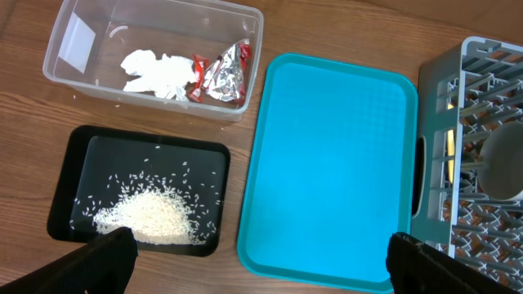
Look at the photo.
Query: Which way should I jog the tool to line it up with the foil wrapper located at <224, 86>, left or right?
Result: For the foil wrapper located at <224, 86>, it's left.
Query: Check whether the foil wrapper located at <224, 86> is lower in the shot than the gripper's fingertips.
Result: No.
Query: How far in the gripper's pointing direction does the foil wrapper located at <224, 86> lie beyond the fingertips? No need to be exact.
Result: Close to 17 in.
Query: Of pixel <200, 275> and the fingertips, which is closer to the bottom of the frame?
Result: Pixel <200, 275> is closer to the bottom edge than the fingertips.
